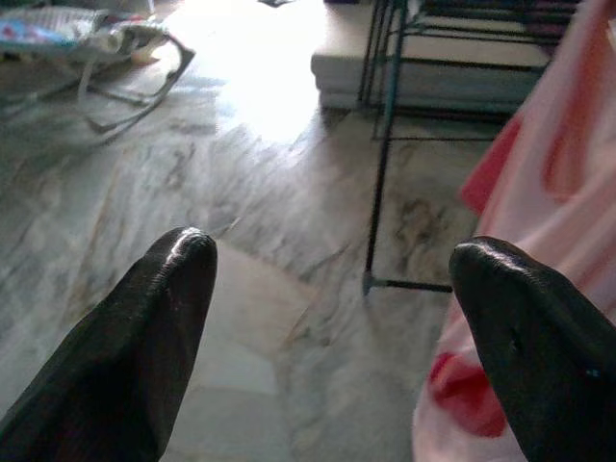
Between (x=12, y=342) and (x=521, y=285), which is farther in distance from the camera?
(x=12, y=342)

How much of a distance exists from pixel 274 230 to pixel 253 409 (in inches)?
17.62

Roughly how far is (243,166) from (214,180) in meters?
0.10

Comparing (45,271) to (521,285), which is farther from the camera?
(45,271)

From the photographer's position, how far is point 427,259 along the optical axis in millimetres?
974

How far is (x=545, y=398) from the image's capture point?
66 millimetres

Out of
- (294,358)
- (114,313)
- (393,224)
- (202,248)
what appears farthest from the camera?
(393,224)

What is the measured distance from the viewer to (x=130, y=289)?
0.07 meters

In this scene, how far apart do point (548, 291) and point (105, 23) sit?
1860 mm

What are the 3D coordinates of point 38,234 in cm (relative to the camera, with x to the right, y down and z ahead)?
(-70.4, 1.1, 99.8)

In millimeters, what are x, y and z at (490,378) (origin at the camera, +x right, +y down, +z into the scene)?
(39, 33, 86)

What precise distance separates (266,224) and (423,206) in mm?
442

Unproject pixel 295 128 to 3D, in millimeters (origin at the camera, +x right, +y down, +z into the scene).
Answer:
(-59, -353, 1361)

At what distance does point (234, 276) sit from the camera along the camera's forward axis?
0.93m

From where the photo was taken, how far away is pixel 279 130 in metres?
1.35

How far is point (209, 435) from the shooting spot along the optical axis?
2.292ft

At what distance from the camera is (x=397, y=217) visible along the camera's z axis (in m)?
1.07

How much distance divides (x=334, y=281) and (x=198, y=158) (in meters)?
0.62

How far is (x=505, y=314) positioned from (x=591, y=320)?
1.7 cm

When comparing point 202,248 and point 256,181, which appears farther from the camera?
point 256,181

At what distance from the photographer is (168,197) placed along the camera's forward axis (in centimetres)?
110.1

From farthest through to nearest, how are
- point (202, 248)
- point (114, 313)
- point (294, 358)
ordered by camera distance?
point (294, 358) > point (202, 248) > point (114, 313)

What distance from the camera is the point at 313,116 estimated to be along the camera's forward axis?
55.68 inches
